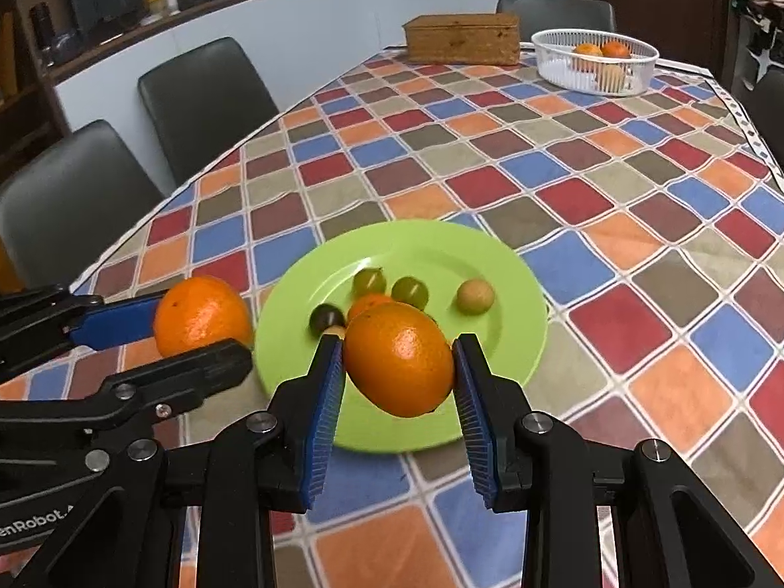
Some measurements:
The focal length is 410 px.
Quick one: is the smaller orange under 0.5 inches wide?
A. Yes
B. No
B
The white basket or the brown fruit, farther from camera?
A. the brown fruit
B. the white basket
B
In this picture, how far from the camera is the smaller orange?
A. 9.0 inches
B. 6.1 inches
C. 4.2 inches
C
Guess how far the green plate is from the lens.
A. 6.5 inches
B. 3.5 inches
C. 11.7 inches
C
